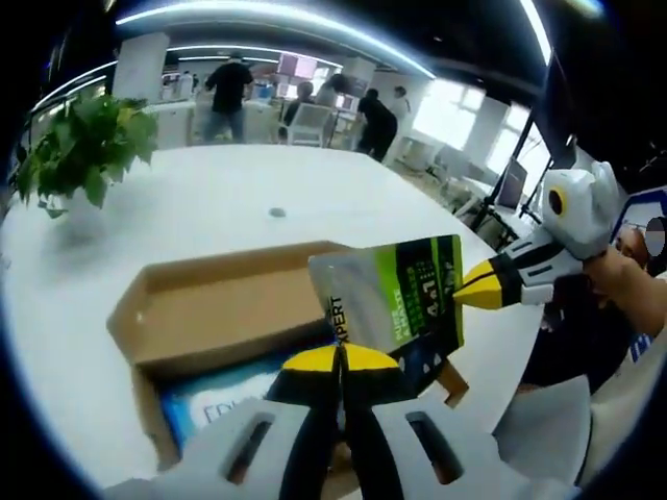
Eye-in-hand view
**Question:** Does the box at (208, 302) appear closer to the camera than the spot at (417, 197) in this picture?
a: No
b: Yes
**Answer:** b: Yes

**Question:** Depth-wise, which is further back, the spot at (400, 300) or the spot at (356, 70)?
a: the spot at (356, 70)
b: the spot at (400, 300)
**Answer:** a: the spot at (356, 70)

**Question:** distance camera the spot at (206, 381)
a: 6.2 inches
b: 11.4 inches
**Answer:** a: 6.2 inches

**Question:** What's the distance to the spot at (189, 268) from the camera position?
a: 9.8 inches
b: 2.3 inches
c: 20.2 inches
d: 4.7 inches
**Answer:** a: 9.8 inches

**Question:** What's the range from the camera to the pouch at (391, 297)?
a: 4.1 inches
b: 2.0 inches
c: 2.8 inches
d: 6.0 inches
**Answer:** d: 6.0 inches

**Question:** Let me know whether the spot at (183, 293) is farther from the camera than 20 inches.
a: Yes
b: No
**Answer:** b: No

